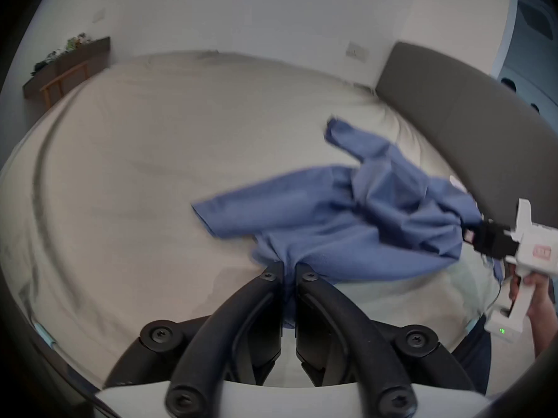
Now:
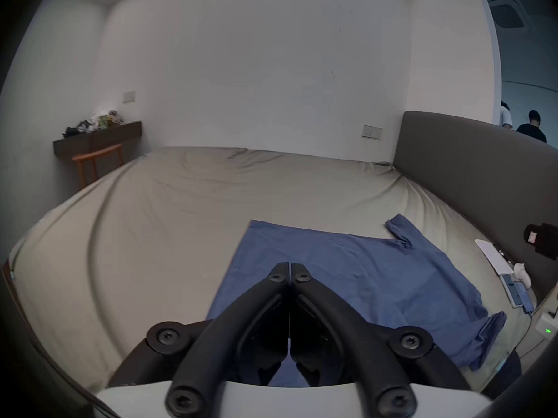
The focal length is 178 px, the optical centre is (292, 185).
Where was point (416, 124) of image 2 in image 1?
[409, 56]
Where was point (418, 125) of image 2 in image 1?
[410, 58]
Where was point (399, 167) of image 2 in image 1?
[381, 93]
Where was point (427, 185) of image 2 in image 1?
[407, 114]
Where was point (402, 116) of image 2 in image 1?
[394, 45]
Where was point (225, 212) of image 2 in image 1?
[175, 93]
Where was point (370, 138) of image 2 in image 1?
[354, 57]
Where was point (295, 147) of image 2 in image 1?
[271, 53]
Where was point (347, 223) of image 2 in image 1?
[309, 112]
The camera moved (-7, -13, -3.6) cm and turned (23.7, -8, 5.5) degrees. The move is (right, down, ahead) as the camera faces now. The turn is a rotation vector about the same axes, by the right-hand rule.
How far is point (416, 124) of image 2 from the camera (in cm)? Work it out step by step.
Match in image 1: (409, 56)
Lens distortion: too large to triangulate
Depth by eye ≈ 103.6 cm
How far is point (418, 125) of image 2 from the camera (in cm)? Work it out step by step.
Match in image 1: (410, 58)
Lens distortion: too large to triangulate
Depth by eye ≈ 101.7 cm
